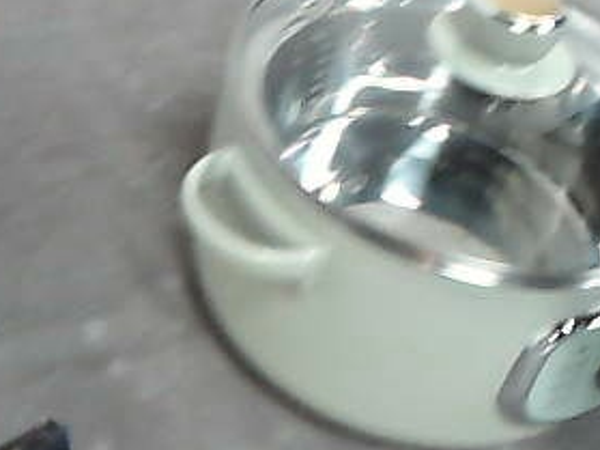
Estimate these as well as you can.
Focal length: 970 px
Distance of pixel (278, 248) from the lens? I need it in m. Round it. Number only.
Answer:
0.40
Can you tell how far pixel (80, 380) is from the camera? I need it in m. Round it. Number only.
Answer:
0.48
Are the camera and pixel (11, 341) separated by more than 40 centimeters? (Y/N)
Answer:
Y
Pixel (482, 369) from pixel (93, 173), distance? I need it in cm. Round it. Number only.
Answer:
28
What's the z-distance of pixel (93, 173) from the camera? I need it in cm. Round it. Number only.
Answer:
59
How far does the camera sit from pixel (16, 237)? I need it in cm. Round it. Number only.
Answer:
54
